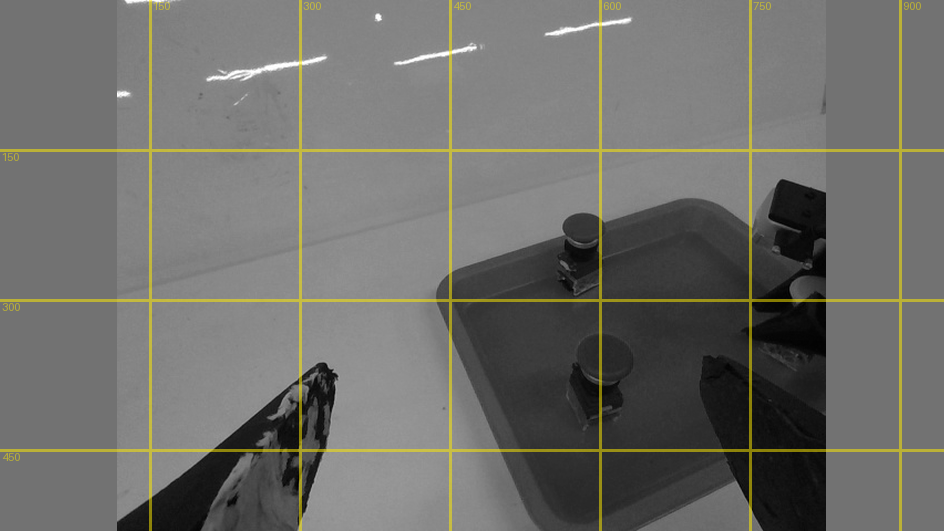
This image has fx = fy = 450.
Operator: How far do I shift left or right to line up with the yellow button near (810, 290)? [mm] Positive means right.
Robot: +234
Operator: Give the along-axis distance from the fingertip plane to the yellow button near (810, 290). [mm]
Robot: 199
